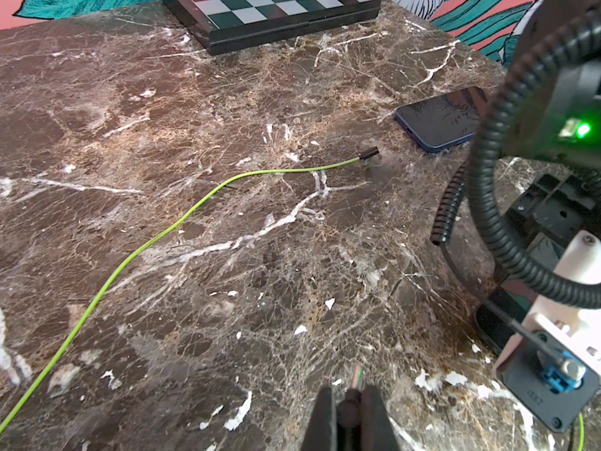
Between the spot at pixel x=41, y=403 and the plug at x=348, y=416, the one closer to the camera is the plug at x=348, y=416.
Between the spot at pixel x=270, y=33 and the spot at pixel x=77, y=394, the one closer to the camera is the spot at pixel x=77, y=394.
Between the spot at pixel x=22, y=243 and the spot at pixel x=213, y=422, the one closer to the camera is the spot at pixel x=213, y=422.
